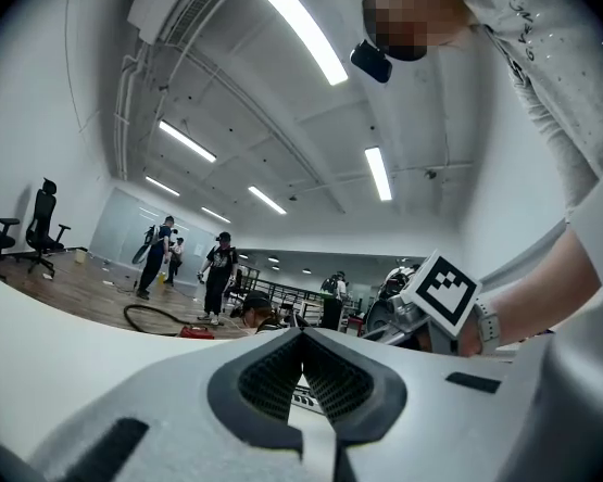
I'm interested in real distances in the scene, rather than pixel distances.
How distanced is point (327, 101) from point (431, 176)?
6.504 feet

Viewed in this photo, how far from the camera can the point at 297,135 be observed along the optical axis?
9.057ft

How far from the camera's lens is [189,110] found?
99.58 inches

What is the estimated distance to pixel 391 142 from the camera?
2.198 meters

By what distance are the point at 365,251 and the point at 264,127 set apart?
373.9cm

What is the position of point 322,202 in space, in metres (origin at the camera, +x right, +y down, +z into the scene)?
(0.634, -1.192, 4.952)

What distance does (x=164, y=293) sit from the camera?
3324 millimetres

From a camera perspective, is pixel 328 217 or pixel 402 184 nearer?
pixel 402 184

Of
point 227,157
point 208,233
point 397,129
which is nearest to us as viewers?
point 397,129

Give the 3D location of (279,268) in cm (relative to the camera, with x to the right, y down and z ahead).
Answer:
(-90.9, 115.8, 673.1)

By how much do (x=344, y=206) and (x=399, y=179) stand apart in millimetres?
1859

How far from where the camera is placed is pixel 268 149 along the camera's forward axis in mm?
3447

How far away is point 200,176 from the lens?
199.01 inches

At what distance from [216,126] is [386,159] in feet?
11.721

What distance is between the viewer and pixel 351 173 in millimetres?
3447

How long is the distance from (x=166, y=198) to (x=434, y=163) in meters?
8.072

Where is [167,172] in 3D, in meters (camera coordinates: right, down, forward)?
(-4.790, -2.527, 4.694)

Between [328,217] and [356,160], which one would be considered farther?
[328,217]

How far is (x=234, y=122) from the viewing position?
283.0 centimetres

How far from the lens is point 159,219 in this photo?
496.9cm

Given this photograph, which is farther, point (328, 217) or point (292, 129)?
point (328, 217)

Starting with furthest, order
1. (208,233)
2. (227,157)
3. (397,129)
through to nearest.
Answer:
(208,233)
(227,157)
(397,129)

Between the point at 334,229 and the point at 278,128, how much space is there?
316.1cm
